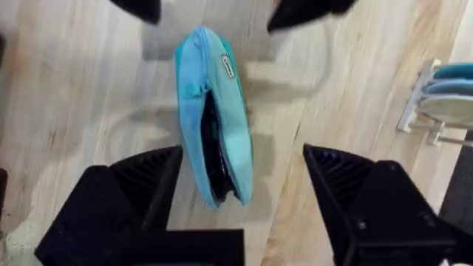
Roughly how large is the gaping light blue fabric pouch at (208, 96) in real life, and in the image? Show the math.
True size ~ 21.5 cm
Edges: (197, 28), (226, 194)
Size in pixels = sqrt((226 - 197)**2 + (194 - 28)**2) = 169 px
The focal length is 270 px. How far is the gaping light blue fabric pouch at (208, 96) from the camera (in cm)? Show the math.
Distance = focal length * true size / size in pixels = 270 * 21.5 / 169 = 34.3 cm
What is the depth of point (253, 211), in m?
0.433
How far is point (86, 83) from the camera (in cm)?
36.1
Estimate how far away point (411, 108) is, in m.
0.445
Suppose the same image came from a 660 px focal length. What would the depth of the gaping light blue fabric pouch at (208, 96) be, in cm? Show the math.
Distance = focal length * true size / size in pixels = 660 * 21.5 / 169 = 84.0 cm
